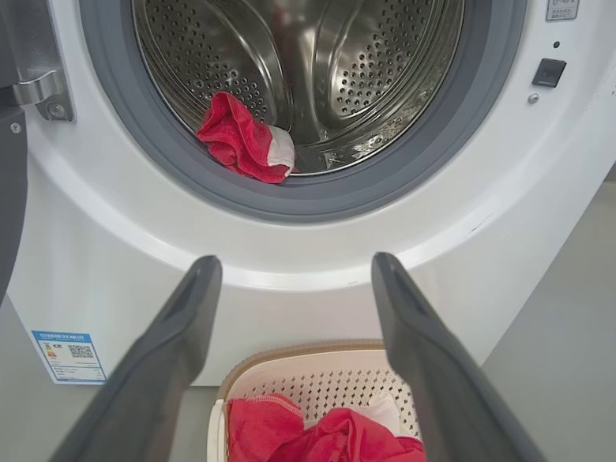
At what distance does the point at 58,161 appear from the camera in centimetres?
31.5

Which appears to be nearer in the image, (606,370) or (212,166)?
(212,166)

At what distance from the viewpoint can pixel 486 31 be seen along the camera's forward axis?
0.934ft

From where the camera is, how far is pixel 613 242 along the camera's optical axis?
3.095 feet

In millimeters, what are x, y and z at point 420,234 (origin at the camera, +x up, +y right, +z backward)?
(-3, 117, -402)

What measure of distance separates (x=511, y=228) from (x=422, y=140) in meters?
0.129

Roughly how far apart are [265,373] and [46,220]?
0.281m

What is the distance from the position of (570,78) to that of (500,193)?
0.372ft

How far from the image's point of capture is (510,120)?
0.330 meters

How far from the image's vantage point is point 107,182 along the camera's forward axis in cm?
33.5

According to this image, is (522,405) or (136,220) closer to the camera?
(136,220)

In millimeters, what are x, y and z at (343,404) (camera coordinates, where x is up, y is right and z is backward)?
(-224, 47, -511)

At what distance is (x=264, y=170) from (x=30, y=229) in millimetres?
230

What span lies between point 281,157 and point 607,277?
82.5 cm

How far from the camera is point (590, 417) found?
1.907 ft

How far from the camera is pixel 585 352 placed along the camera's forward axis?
0.675 metres

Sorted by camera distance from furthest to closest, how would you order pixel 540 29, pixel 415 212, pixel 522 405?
pixel 522 405 → pixel 415 212 → pixel 540 29

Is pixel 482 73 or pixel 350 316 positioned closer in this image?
pixel 482 73

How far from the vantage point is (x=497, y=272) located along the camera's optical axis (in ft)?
1.393

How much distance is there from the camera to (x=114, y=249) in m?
0.365

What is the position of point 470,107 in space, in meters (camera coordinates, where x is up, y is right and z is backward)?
(0.105, 0.138, -0.319)

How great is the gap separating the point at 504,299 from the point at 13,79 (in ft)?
1.678

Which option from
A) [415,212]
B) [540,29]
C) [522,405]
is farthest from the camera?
[522,405]
